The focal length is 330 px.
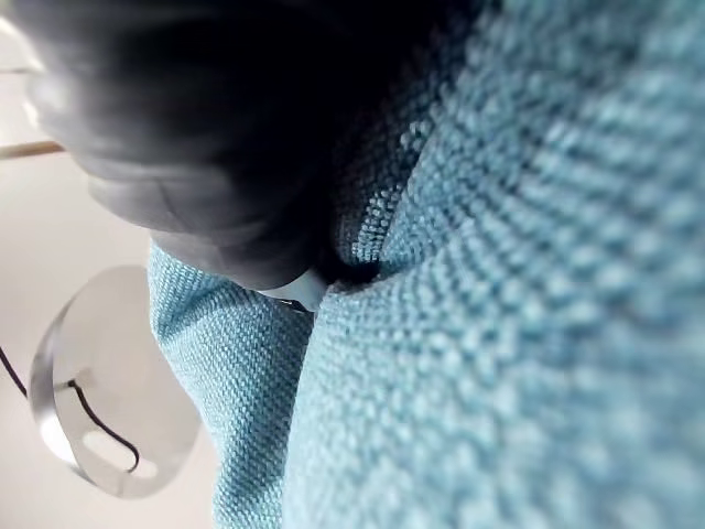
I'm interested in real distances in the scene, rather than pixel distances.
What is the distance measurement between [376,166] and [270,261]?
29mm

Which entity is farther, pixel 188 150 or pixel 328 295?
pixel 328 295

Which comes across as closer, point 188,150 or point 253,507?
point 188,150

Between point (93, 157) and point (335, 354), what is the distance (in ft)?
0.17

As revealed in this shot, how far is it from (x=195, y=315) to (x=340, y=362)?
0.186 ft

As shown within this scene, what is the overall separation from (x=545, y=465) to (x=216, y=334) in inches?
3.17

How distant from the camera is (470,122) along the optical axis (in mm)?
45

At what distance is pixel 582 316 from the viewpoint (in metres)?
0.03

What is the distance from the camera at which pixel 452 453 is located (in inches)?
1.64

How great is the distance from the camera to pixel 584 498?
0.103 ft

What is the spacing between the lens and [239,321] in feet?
0.30

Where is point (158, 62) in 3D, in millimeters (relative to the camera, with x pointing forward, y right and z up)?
(38, -22, 25)

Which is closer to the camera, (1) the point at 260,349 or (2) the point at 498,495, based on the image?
(2) the point at 498,495

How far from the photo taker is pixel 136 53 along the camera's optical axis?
1.48 inches

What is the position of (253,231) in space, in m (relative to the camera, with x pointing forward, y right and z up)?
(0.066, -0.018, 0.009)

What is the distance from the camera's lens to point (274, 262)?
0.07m

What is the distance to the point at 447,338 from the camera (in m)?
0.04

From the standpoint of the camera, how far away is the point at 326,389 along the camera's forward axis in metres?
0.06

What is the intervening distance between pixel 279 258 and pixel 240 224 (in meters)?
0.01

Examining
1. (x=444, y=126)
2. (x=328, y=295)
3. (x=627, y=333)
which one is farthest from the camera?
(x=328, y=295)

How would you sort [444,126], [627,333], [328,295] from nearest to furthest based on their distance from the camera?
[627,333]
[444,126]
[328,295]

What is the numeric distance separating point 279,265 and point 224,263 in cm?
1.2

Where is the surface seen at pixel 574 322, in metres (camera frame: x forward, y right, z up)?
(0.034, 0.023, -0.005)
